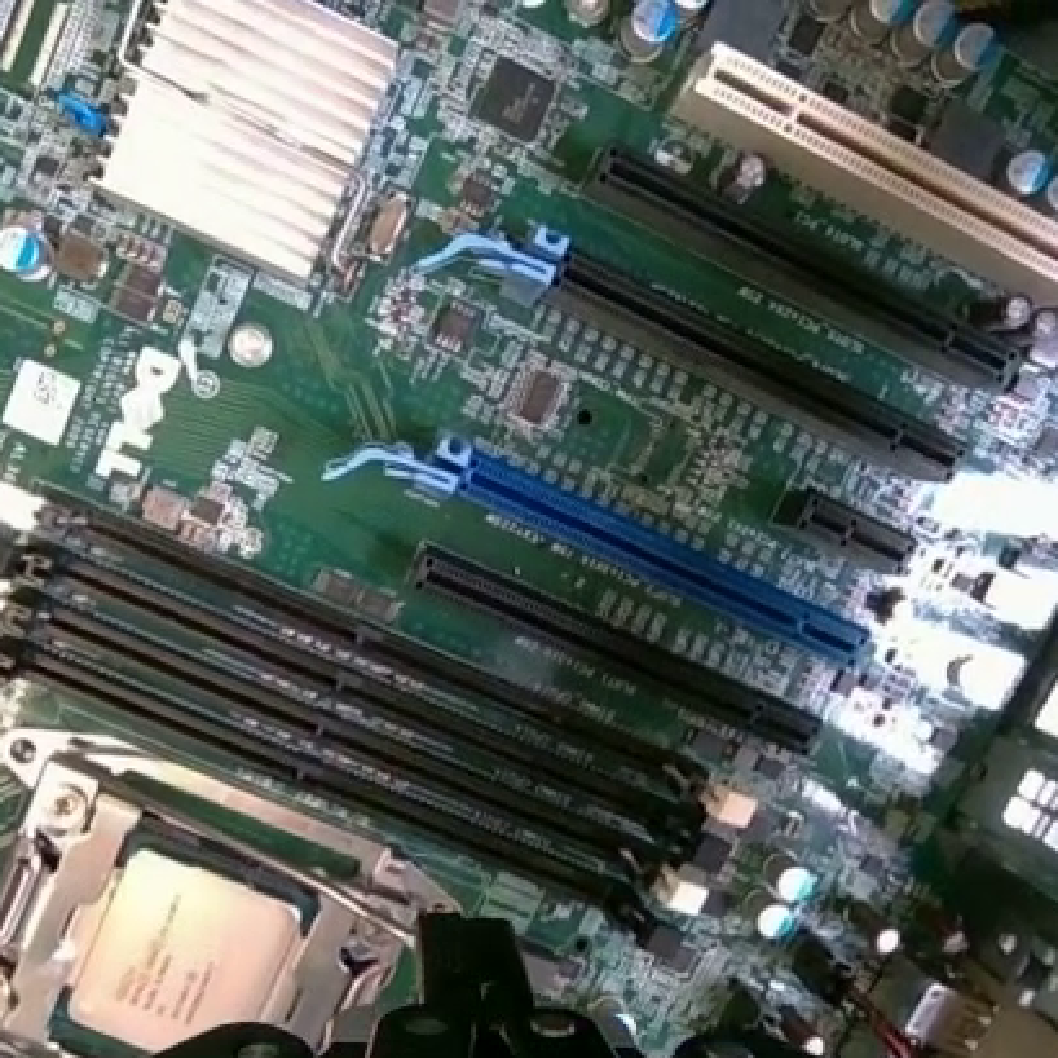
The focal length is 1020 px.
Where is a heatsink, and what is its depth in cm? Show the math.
Position in the image: (234, 130)
Edges: (138, 75), (359, 163)
Size in the image = √((359 - 138)² + (163 - 75)²) = 238 px
True size ≈ 4.1 cm
Distance from the camera = focal length · true size / size in the image = 1020 · 4.1 / 238 = 17.6 cm
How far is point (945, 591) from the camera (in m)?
0.212
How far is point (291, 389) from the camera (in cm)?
19.6
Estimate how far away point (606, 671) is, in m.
0.208
